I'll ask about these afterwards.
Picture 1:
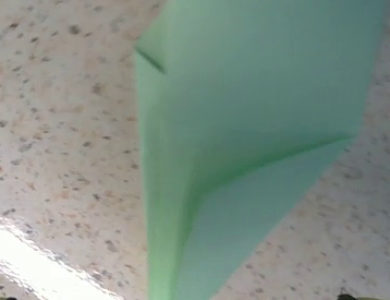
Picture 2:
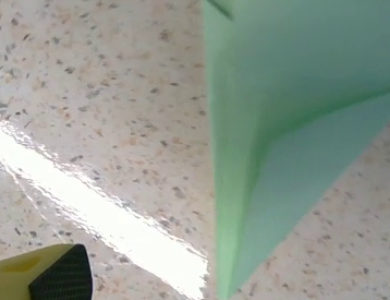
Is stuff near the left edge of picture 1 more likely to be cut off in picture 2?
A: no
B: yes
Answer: A
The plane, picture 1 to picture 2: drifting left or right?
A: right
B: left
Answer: A
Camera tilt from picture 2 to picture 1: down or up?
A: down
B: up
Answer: B
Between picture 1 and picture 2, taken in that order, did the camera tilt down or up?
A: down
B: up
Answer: A
